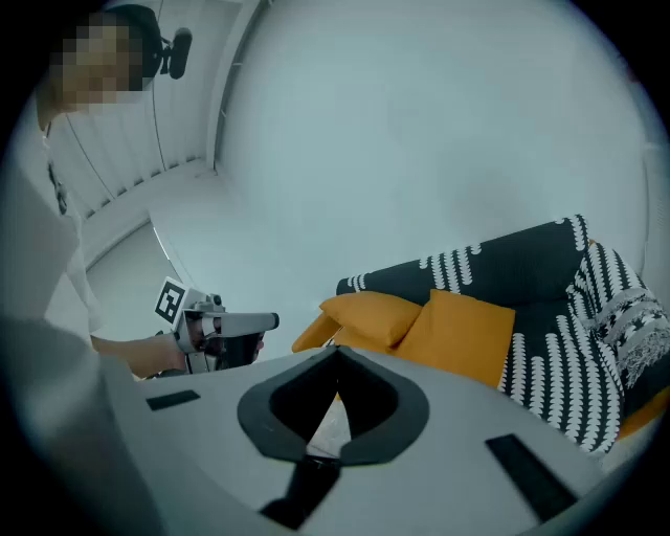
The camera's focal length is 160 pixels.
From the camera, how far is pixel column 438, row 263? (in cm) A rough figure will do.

70 cm

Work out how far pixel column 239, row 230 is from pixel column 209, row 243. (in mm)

368 mm

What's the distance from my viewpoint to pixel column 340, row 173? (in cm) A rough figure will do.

82 cm

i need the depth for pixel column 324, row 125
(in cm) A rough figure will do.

70 cm

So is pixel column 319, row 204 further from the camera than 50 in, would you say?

No

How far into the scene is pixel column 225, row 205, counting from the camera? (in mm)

1637 mm

